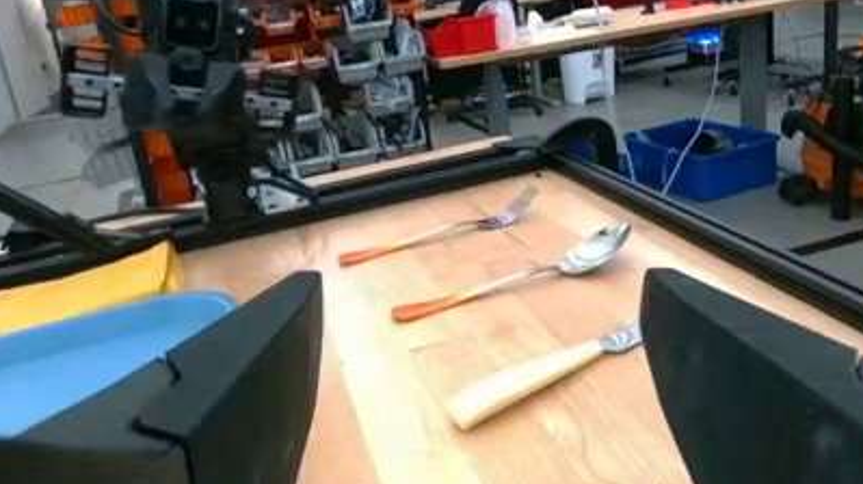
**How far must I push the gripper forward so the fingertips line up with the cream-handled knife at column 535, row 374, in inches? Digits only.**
10.0

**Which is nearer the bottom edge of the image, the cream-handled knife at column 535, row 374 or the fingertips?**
The cream-handled knife at column 535, row 374.

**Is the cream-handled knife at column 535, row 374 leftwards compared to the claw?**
No.

